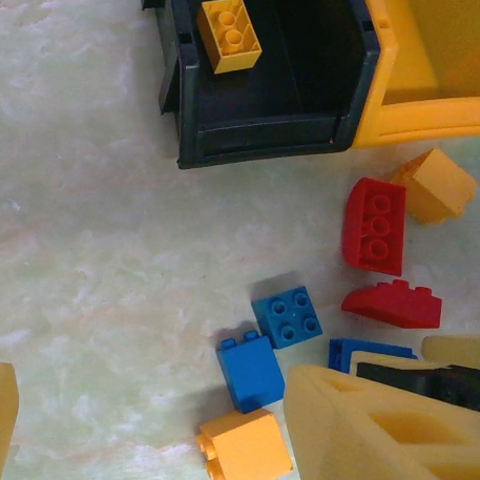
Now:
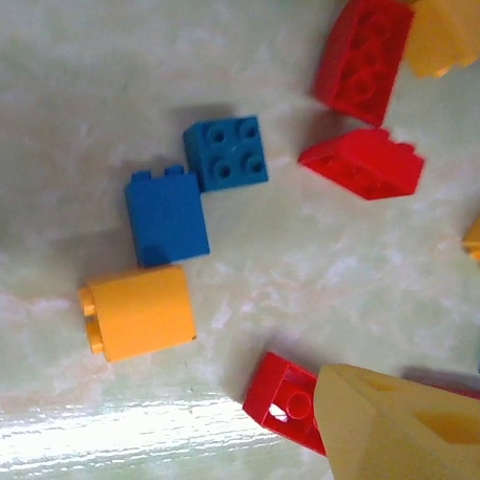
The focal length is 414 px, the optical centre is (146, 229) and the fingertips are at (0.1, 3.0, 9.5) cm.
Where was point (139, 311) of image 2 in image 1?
[248, 452]
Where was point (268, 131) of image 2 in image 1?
[313, 289]
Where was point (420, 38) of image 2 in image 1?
[415, 202]
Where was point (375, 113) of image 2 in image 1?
[393, 267]
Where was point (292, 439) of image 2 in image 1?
out of view
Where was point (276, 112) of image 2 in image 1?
[316, 273]
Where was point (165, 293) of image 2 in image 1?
[265, 436]
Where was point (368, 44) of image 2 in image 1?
[376, 217]
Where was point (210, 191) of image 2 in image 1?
[281, 349]
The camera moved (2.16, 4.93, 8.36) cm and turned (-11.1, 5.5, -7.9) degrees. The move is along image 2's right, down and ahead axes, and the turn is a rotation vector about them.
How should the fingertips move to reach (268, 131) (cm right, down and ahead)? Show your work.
Match in image 1: (313, 289)
Lens distortion: small
Corrected for the turn = (313, 289) rotated by (11.1, -5.5, 7.9) degrees = (263, 227)
Shift in y = 227 - 131 = 96 px
Pixels from centre = 227 - 229 = -2 px
Depth = (focal length * move down - pixels from centre * move ahead) / shift = (414 * 4.93 - (-2) * 8.36) / 96 = (2041.02 - (-16.72)) / 96 = 2057.74 / 96 = 21.4 cm
Right of the camera = (x - centre x) * depth / focal length = (268 - 146) * 21.4 / 414 = 6.3 cm
Down from the camera = (y - centre y) * depth / focal length = (131 - 229) * 21.4 / 414 = -5.1 cm
Offset = (right, down, depth) - fingertips = (6.3, -5.1, 21.4) - (0.1, 3.0, 9.5) = (6.2, -8.1, 11.9) cm
Would the fingertips close on that exact spot? no
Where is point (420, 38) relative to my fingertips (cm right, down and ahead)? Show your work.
Match in image 1: (415, 202)
Lens distortion: small
Corrected for the turn = (415, 202) rotated by (11.1, -5.5, 7.9) degrees = (373, 157)
Shift in y = 157 - 38 = 119 px
Pixels from centre = 157 - 229 = -72 px
Depth = (focal length * move down - pixels from centre * move ahead) / shift = (414 * 4.93 - (-72) * 8.36) / 119 = (2041.02 - (-601.92)) / 119 = 2642.94 / 119 = 22.2 cm
Right of the camera ~ 14.9 cm
Down from the camera ~ -10.4 cm
Offset = (right, down, depth) - fingertips = (14.9, -10.4, 22.2) - (0.1, 3.0, 9.5) = (14.8, -13.4, 12.7) cm
Would the fingertips close on that exact spot? no
